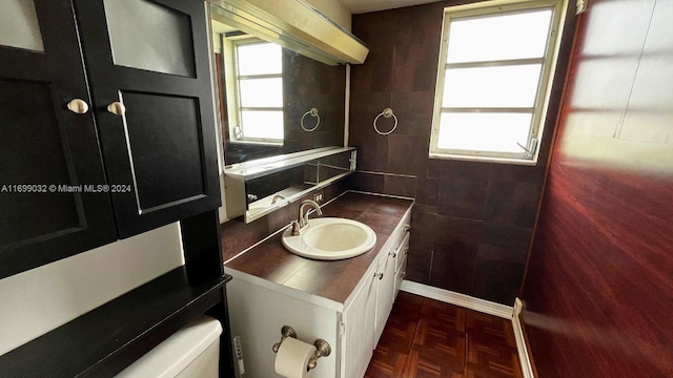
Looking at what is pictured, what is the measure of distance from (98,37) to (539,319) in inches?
88.9

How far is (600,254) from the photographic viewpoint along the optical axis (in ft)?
3.30

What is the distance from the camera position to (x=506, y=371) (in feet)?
5.45

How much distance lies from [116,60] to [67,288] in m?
0.69

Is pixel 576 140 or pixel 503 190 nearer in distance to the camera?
pixel 576 140

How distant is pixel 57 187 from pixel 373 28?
2114 millimetres

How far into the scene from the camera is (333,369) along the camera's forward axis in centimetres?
110

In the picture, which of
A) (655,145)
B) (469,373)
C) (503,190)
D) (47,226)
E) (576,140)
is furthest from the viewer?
(503,190)

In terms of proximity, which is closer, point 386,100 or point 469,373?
point 469,373

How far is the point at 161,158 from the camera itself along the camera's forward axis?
2.37ft

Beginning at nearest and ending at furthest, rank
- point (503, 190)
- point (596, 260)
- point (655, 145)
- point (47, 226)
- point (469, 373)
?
1. point (47, 226)
2. point (655, 145)
3. point (596, 260)
4. point (469, 373)
5. point (503, 190)

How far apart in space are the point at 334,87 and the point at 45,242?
192 centimetres

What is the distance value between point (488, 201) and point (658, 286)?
130cm

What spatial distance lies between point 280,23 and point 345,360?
5.17ft

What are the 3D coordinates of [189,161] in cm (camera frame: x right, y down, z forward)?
(-44, -8, 80)

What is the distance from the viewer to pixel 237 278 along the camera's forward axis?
47.9 inches

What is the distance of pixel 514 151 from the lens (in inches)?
75.5

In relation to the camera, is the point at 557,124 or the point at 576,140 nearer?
the point at 576,140

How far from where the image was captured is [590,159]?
1.19 m

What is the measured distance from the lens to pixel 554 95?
168 cm

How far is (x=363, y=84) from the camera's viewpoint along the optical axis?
85.1 inches

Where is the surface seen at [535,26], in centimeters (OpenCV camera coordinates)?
(131, -107, 173)

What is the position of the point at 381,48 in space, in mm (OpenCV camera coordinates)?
(347, -1090, 2041)
